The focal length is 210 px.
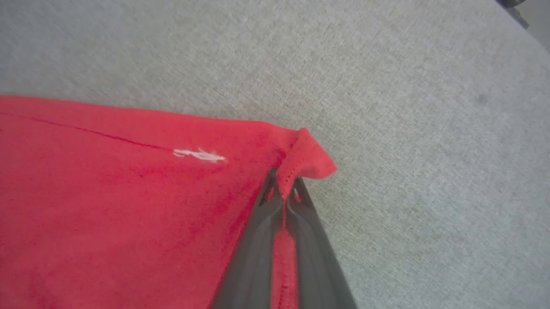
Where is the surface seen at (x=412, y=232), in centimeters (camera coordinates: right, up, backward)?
(7.8, -4.6, -12.1)

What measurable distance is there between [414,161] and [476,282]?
8.7 cm

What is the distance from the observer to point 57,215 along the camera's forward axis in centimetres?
10.1

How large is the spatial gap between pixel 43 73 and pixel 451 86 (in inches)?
9.13

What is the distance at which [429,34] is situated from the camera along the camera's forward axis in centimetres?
12.5

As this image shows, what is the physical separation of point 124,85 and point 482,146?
8.23 inches

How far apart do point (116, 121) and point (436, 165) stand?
17.8 cm

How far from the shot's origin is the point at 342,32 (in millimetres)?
119

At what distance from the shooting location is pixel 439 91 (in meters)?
0.124

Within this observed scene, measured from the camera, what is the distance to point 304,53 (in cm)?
11.6

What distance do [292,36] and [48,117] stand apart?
0.443 ft

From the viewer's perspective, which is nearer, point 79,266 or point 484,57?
point 79,266

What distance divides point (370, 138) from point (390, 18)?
0.241ft

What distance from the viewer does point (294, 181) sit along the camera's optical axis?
3.81 inches

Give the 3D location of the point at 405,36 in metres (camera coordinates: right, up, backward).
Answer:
(0.077, 0.069, -0.123)

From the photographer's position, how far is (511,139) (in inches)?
5.07

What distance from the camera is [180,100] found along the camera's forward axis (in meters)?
0.110

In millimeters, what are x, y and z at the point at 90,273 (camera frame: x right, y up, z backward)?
(-94, -61, -102)

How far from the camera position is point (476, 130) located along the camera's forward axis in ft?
0.414

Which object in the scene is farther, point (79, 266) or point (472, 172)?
point (472, 172)
